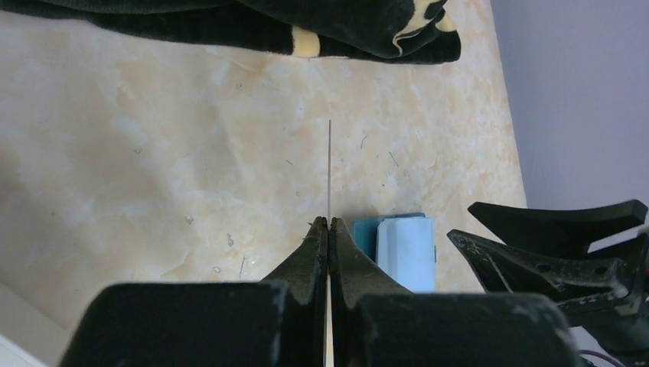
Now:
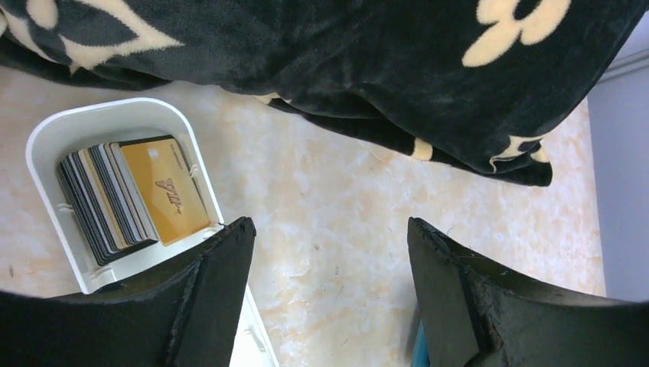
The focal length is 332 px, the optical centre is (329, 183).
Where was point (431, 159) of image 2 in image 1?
[320, 54]
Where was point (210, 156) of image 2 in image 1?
out of view
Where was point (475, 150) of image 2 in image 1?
[373, 28]
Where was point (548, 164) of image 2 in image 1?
[455, 33]
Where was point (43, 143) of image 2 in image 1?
out of view
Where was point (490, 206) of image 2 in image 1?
[403, 99]
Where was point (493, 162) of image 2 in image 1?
[397, 42]
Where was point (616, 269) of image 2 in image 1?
[524, 131]
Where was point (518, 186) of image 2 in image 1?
[428, 66]
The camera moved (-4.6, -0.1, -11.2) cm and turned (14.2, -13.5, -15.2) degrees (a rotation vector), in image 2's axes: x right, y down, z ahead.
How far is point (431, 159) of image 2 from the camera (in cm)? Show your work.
In image 1: (320, 54)
Lens distortion: small
Without the rotation = (320, 54) rotated by (-14.2, 13.5, 15.2) degrees = (420, 151)
Disparity in x = 420 - 431 = -11 px
Pixels from centre = 420 - 329 = 91 px
Depth = (focal length * move right - pixels from centre * move ahead) / disparity = (332 * (-4.6) - 91 * (-11.2)) / (-11) = (-1527.2 - (-1019.2)) / (-11) = -508 / (-11) = 46.2 cm
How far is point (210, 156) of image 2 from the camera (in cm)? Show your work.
In image 1: out of view, so can't triangulate
Depth ~ 33.6 cm
